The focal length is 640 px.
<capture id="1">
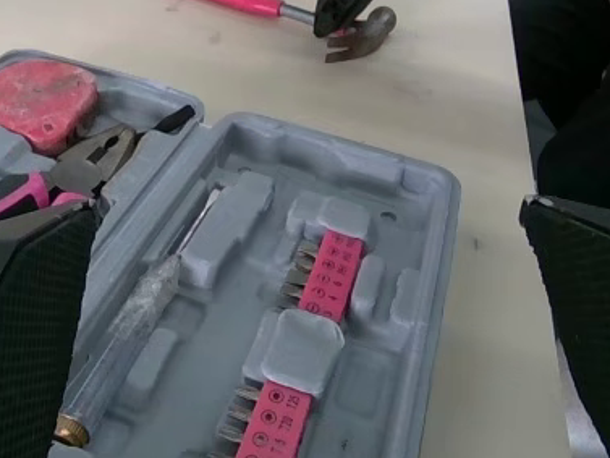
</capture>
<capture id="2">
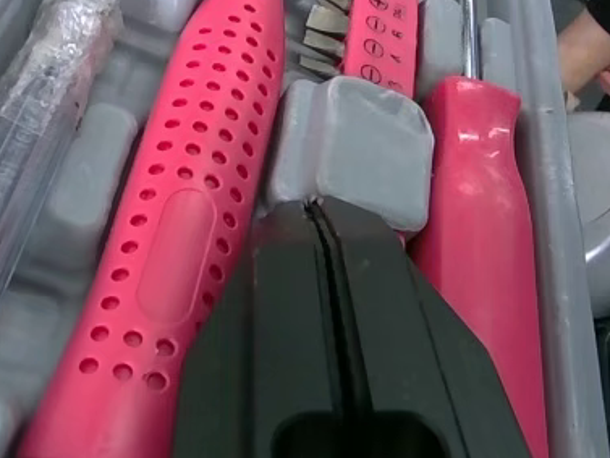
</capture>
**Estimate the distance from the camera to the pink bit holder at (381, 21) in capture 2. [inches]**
5.4

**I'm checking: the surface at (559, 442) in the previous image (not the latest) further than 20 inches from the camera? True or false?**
false

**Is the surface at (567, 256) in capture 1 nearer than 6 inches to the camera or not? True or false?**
true

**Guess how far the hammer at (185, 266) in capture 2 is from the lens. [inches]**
3.7

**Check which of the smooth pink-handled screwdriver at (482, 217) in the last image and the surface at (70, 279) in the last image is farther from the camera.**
smooth pink-handled screwdriver at (482, 217) in the last image

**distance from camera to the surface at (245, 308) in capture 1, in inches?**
9.5

